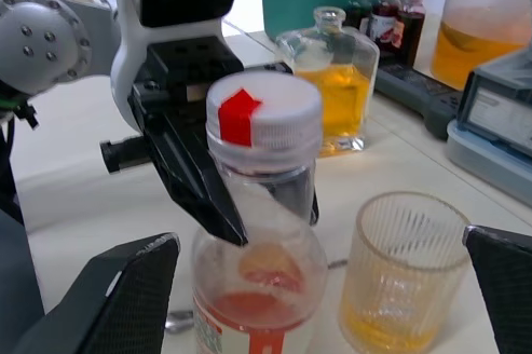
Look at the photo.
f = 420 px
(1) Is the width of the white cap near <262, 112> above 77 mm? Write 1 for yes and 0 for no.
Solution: 0
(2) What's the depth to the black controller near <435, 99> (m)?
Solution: 0.483 m
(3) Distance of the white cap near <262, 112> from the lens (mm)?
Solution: 128 mm
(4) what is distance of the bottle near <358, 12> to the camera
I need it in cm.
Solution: 57.9 cm
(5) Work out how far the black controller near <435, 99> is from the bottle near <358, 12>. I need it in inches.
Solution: 7.4 in
